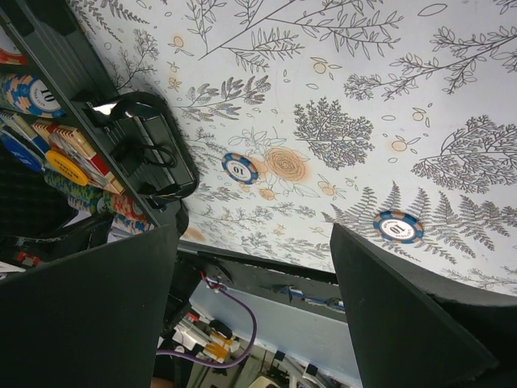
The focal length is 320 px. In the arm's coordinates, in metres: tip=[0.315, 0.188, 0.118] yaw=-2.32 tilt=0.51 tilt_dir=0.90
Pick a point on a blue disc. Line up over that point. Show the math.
Blue disc: pixel (397, 226)
Spot straight below the gripper: (333, 105)
Offset right in the image ≈ 0.075 m
Offset up in the image ≈ -0.095 m
Image right, in the arm's axes = (cos(yaw), sin(yaw)) = (cos(-2.32), sin(-2.32)) = (-0.681, -0.732)
Image up, in the arm's axes = (-sin(yaw), cos(yaw)) = (0.732, -0.681)
Move = offset right * image right + offset up * image up = 0.075 * (-0.681, -0.732) + (-0.095) * (0.732, -0.681) = (-0.121, 0.010) m
Goal = tip + move = (0.315, 0.188) + (-0.121, 0.010) = (0.194, 0.198) m
Distance to move = sqrt((-0.121)^2 + 0.010^2) = 0.121 m
Already lined up (within 0.02 m)? 0.121 >= 0.02, so no
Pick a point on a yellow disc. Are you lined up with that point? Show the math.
Yellow disc: pixel (60, 162)
Spot straight below the gripper: (333, 105)
Offset right in the image ≈ -0.244 m
Offset up in the image ≈ -0.106 m
Image right, in the arm's axes = (cos(yaw), sin(yaw)) = (cos(-2.32), sin(-2.32)) = (-0.681, -0.732)
Image up, in the arm's axes = (-sin(yaw), cos(yaw)) = (0.732, -0.681)
Move = offset right * image right + offset up * image up = -0.244 * (-0.681, -0.732) + (-0.106) * (0.732, -0.681) = (0.089, 0.251) m
Goal = tip + move = (0.315, 0.188) + (0.089, 0.251) = (0.404, 0.439) m
Distance to move = sqrt(0.089^2 + 0.251^2) = 0.266 m
Lined up (within 0.02 m)? 0.266 >= 0.02, so no
